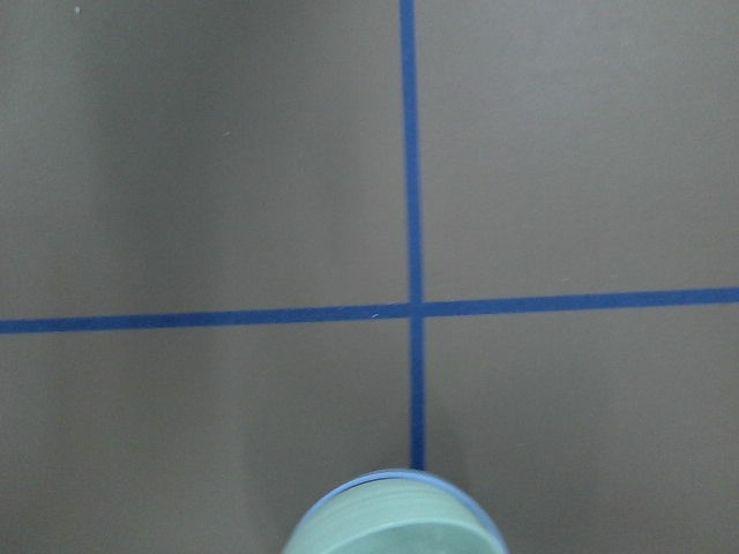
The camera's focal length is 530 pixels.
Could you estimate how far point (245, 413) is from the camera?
376 millimeters.
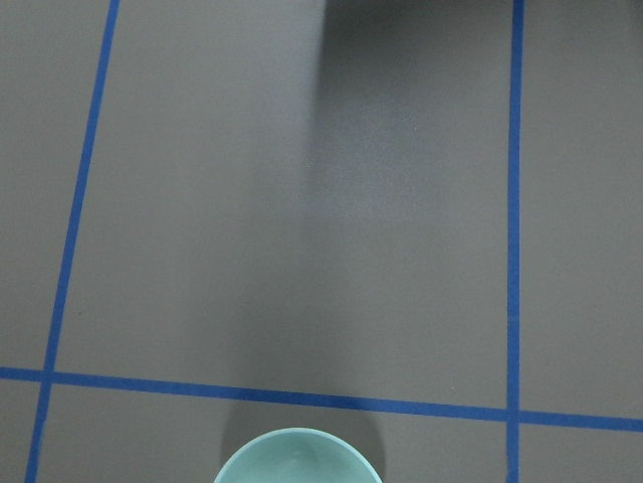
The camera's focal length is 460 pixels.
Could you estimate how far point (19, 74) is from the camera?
464 millimeters.
